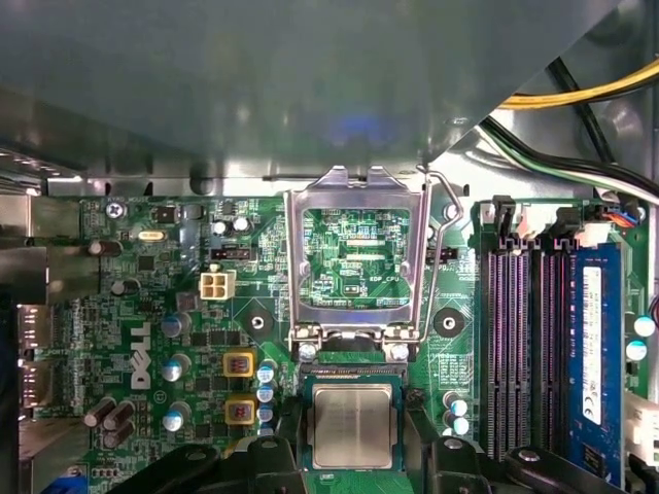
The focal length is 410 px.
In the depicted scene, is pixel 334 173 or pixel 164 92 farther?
pixel 334 173

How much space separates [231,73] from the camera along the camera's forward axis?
0.069 metres

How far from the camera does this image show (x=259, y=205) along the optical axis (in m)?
0.159

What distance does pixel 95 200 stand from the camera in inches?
6.29

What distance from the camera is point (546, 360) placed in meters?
0.154

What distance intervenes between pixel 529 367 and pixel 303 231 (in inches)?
4.04

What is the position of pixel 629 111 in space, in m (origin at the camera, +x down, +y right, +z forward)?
(-0.059, 0.127, 0.170)

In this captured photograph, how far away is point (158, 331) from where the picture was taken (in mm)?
160

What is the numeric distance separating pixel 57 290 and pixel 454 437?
134mm

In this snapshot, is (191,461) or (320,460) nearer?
(191,461)

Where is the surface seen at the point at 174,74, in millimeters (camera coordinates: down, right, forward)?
(-30, -26, 69)

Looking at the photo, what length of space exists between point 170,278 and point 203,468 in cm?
8.1

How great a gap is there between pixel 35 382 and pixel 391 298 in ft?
0.462

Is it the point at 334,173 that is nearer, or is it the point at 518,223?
the point at 334,173

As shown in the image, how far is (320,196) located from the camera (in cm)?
14.0

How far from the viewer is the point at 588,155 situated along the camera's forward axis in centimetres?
16.9

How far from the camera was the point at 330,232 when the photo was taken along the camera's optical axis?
15.9 centimetres

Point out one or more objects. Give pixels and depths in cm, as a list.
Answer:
- cpu (352, 424): 15.3 cm
